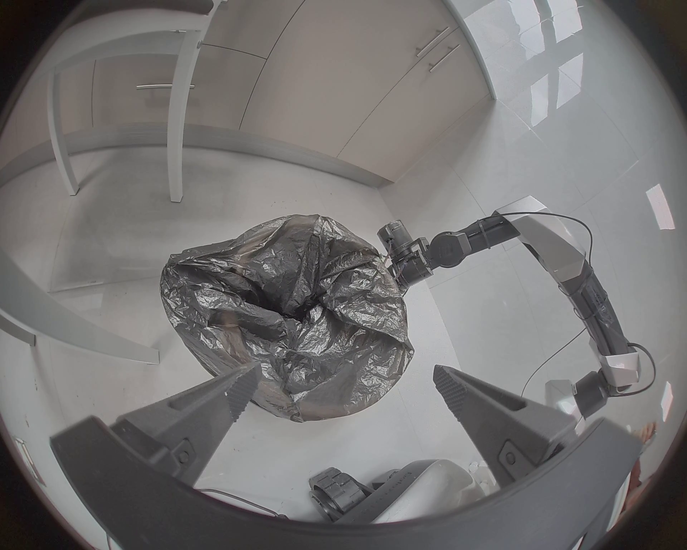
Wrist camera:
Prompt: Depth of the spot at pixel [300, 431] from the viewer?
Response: 307 millimeters

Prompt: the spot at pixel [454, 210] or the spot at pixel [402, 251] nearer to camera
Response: the spot at pixel [402, 251]

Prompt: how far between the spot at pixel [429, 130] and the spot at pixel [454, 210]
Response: 373 millimeters

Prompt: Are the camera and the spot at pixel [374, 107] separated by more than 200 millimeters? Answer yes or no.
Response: yes

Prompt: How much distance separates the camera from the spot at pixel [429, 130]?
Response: 631 millimeters

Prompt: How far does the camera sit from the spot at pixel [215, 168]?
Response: 450 millimeters

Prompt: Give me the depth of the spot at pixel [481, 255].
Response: 672 millimeters

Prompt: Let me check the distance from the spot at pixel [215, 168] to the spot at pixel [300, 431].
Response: 737 millimeters

